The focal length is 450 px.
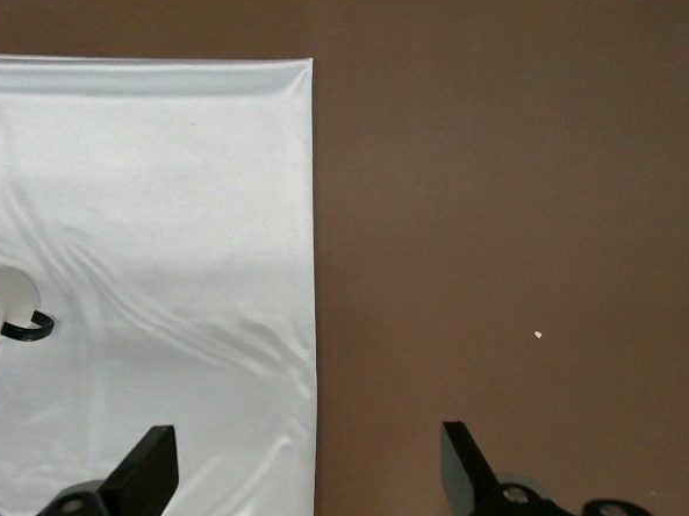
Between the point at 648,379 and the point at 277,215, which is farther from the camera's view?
the point at 648,379

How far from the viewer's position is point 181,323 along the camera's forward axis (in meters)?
0.585

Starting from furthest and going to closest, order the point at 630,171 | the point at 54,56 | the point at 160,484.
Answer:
the point at 630,171
the point at 54,56
the point at 160,484

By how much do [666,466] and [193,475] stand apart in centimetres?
66.5

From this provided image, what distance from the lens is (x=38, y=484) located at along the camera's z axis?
1.956 ft

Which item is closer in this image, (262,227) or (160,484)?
(160,484)

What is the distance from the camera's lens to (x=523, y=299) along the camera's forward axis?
1.973 feet

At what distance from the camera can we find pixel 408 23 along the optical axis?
1.845 feet

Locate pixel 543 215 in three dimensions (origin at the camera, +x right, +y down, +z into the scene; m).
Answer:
(0.260, -0.055, 0.591)

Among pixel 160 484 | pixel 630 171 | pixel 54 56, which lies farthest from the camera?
pixel 630 171

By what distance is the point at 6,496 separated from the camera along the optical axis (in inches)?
23.47

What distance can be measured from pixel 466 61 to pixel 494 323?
0.341m

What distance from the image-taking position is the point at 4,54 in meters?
0.546

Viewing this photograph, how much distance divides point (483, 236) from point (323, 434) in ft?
1.123

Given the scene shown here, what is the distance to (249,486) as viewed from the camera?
1.994 feet

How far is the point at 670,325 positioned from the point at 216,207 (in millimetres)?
631

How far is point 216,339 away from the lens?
588mm

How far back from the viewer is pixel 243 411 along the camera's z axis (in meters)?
0.598

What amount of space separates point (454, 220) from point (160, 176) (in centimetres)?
38.0

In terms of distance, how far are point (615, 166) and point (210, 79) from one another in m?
0.530

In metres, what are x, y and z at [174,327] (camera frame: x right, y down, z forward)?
(-0.223, 0.091, 0.584)

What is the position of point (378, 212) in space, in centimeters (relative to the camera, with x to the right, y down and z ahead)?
(4.3, -5.9, 58.3)

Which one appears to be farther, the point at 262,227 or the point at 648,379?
the point at 648,379
